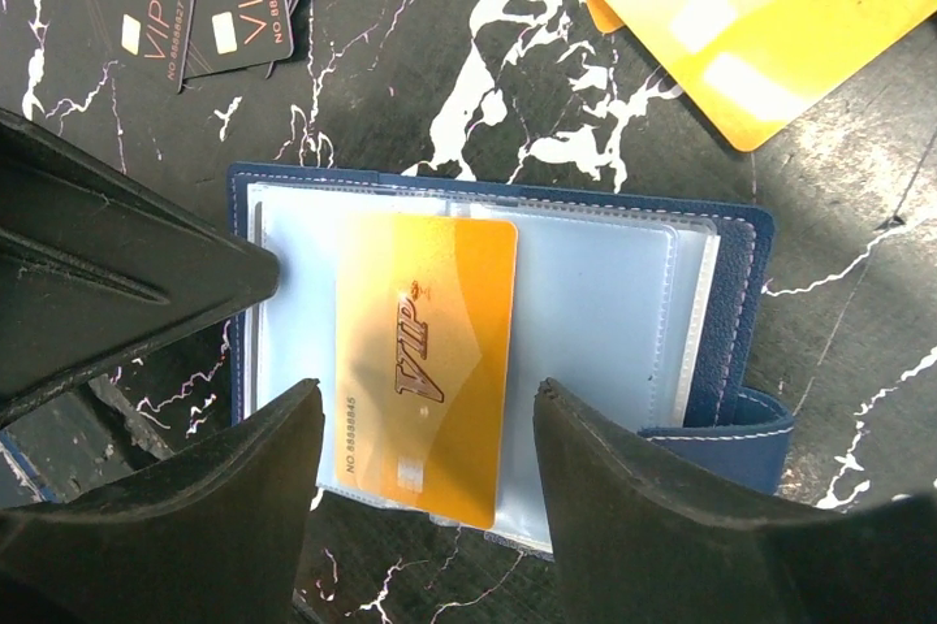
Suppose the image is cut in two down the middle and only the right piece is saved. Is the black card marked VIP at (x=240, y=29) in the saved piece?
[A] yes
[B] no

[B] no

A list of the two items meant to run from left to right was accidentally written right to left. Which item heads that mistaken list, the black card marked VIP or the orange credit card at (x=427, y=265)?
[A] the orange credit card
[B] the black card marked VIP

[A] the orange credit card

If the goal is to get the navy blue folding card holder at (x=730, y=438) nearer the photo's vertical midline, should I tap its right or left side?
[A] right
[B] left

[A] right

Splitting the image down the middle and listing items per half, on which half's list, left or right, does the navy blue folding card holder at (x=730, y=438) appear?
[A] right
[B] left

[A] right

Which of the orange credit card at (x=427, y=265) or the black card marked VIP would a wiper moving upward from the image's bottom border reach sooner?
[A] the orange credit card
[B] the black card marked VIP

[A] the orange credit card

